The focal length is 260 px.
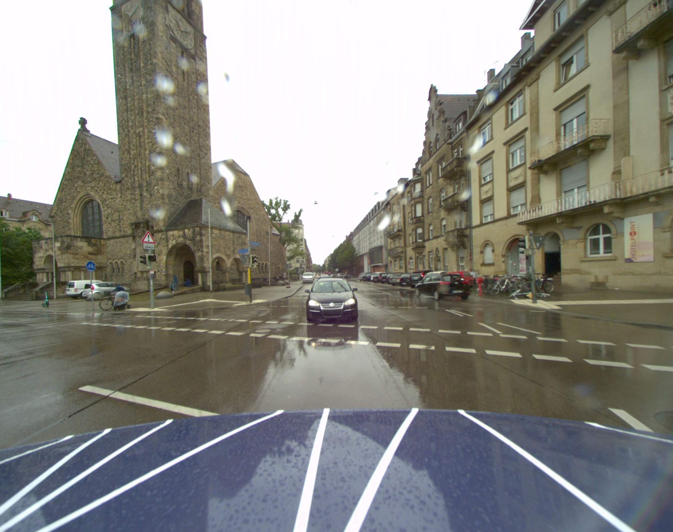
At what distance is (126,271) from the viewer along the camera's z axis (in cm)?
2967

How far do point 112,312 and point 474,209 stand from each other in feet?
98.3

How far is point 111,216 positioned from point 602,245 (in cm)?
4454

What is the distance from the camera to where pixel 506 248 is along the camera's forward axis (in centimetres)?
2195

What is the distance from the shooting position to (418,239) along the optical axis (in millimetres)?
38690

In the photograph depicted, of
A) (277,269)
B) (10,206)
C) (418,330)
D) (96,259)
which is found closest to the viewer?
(418,330)

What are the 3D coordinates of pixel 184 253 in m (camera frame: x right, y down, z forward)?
(-17.36, -1.34, 29.36)

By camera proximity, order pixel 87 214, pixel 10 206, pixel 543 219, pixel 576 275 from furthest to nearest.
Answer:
pixel 10 206, pixel 87 214, pixel 543 219, pixel 576 275

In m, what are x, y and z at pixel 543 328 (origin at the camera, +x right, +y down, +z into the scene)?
(14.23, 4.32, 18.37)

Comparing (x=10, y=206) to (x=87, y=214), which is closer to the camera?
(x=87, y=214)

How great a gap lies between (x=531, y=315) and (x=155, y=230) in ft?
108

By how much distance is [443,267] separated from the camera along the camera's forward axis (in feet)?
107

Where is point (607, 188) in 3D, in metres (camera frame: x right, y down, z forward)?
(13.43, -3.82, 13.73)

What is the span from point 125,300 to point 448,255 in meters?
31.1

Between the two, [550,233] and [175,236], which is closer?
[550,233]

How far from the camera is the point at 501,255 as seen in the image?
74.0 feet

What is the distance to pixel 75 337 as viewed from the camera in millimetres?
7886

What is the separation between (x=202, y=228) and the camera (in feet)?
83.9

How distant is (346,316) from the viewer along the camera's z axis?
29.9 feet

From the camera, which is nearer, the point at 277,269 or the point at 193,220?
the point at 193,220

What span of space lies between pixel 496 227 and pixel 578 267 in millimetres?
7900

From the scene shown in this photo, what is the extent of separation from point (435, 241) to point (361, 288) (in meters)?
13.7

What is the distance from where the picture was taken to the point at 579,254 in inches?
632
